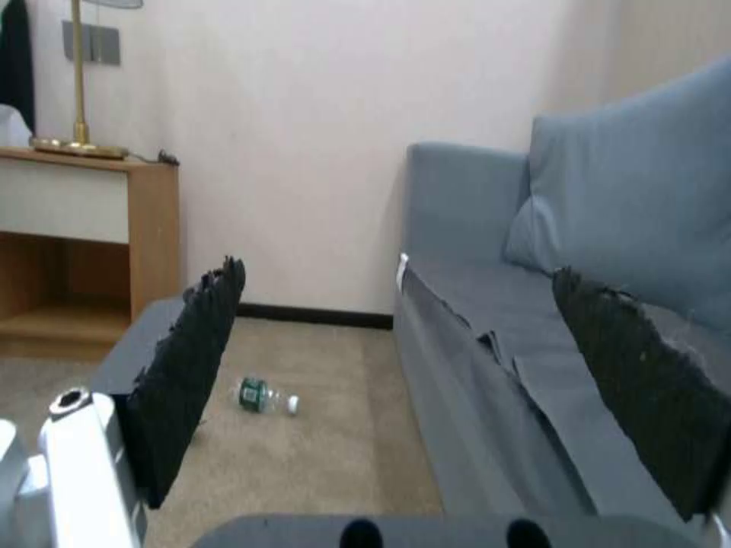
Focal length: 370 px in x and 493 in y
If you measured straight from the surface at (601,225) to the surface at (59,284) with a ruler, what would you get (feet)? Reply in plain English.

~5.6 feet

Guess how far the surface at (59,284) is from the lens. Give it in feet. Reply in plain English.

I'd say 4.1 feet.

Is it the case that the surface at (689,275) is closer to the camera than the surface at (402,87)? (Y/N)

Y

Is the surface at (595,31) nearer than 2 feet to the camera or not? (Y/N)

N

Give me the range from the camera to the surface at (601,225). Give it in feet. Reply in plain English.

About 3.2 feet from the camera.

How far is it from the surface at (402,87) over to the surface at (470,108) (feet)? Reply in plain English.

~0.9 feet

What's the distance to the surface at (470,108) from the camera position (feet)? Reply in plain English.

Estimated at 4.7 feet.

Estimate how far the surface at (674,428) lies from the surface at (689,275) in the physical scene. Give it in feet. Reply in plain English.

That's roughly 3.3 feet.

